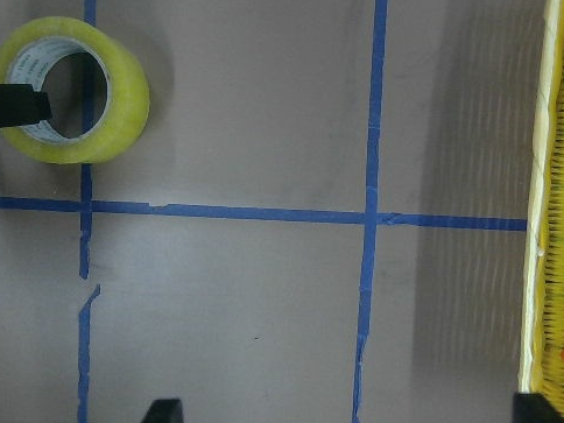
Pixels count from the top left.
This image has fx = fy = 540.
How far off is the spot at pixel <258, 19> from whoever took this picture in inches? Approximately 17.5 inches.
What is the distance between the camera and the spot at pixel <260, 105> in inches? Approximately 17.7 inches.
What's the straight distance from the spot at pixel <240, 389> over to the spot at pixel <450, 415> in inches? Approximately 7.2 inches.
